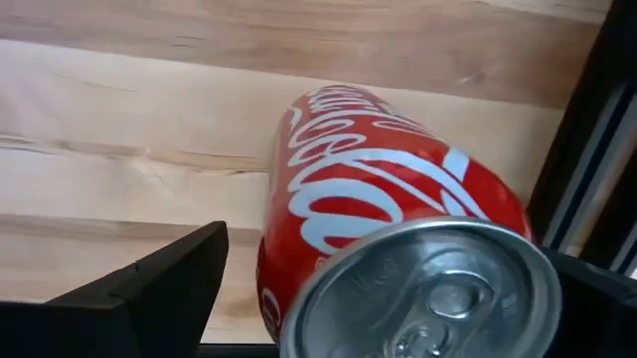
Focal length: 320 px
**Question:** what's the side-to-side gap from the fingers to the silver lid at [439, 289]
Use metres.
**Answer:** Right by 0.012 metres

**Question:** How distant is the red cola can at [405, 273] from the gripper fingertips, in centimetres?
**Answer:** 4.9 centimetres

